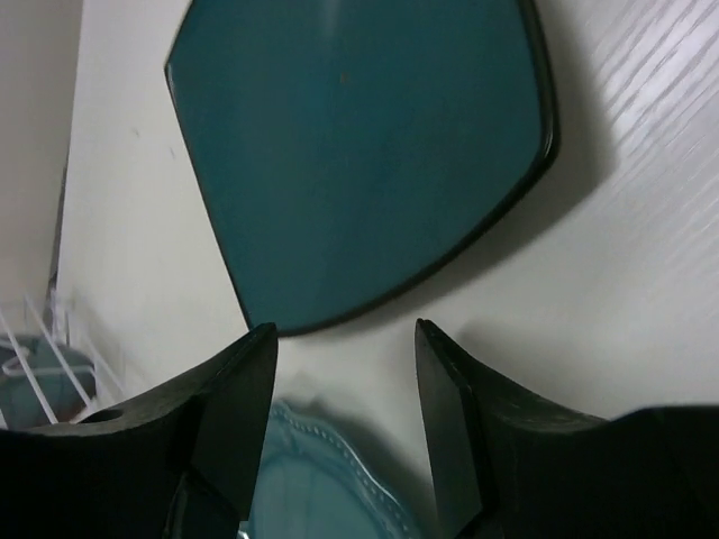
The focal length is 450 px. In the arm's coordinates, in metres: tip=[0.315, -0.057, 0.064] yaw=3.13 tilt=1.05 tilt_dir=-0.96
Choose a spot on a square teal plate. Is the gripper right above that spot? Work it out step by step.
Square teal plate: pixel (360, 146)
Where the gripper would land: (425, 312)
Error right in the image: about -0.017 m
Error up in the image: about 0.066 m
Image right, in the arm's axes = (cos(yaw), sin(yaw)) = (cos(3.13), sin(3.13)) = (-1.000, 0.012)
Image up, in the arm's axes = (-sin(yaw), cos(yaw)) = (-0.012, -1.000)
Move = error right * image right + error up * image up = -0.017 * (-1.000, 0.012) + 0.066 * (-0.012, -1.000) = (0.016, -0.066) m
New position = tip + move = (0.315, -0.057) + (0.016, -0.066) = (0.331, -0.123) m
Distance to move = sqrt(0.016^2 + (-0.066)^2) = 0.068 m
Lined up (within 0.02 m)? 0.068 >= 0.02, so no
